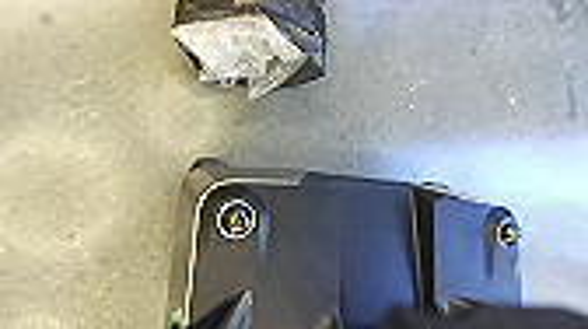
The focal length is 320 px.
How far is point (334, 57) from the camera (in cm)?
83.4
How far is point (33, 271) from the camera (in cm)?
63.9
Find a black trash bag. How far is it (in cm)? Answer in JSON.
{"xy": [253, 40], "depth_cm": 54.7}
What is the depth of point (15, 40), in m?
0.61
